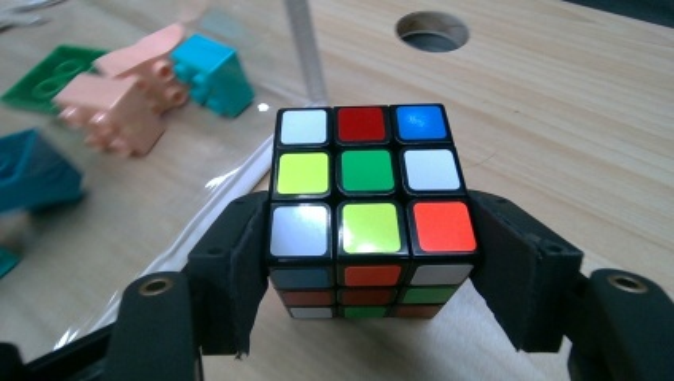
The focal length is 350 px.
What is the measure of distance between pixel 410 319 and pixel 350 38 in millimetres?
184

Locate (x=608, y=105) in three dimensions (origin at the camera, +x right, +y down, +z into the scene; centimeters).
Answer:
(15.4, -4.8, 19.4)

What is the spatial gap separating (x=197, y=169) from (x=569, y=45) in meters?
0.245

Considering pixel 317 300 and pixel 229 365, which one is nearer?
pixel 317 300

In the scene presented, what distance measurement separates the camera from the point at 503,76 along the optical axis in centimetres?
20.9

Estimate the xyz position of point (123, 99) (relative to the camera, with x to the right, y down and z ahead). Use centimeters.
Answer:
(-9.8, -4.2, 15.8)

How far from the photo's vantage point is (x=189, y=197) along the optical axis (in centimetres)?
16.3

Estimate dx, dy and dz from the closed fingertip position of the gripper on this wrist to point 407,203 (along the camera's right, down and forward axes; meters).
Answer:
(0.009, -0.003, -0.027)

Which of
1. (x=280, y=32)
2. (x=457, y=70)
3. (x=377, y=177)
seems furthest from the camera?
(x=280, y=32)

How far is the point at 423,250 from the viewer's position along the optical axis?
0.078 m

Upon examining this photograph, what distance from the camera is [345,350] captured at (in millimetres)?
125

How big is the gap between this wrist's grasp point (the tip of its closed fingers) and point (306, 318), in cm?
4.9

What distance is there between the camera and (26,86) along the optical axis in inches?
6.94

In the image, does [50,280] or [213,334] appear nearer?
[213,334]

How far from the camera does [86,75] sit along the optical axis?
16.5 cm

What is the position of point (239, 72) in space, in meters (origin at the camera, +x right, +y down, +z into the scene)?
(-0.050, -0.061, 0.177)

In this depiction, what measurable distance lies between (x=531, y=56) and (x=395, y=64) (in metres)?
0.089

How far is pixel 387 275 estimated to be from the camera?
8.2 cm

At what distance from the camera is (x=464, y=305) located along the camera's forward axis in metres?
0.134

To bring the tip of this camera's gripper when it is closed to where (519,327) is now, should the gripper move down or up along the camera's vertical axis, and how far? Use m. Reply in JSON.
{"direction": "down", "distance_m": 0.022}

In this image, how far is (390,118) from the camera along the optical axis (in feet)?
0.328

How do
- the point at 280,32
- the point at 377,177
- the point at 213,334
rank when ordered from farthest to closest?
1. the point at 280,32
2. the point at 377,177
3. the point at 213,334

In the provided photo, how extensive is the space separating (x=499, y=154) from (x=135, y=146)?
18.3 centimetres

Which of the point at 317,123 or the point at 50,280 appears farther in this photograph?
the point at 50,280

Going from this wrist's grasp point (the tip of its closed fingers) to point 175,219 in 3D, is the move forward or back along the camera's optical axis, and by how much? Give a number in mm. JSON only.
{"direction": "forward", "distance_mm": 44}

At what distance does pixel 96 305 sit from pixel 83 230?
0.038 m

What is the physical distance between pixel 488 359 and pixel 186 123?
0.595 feet
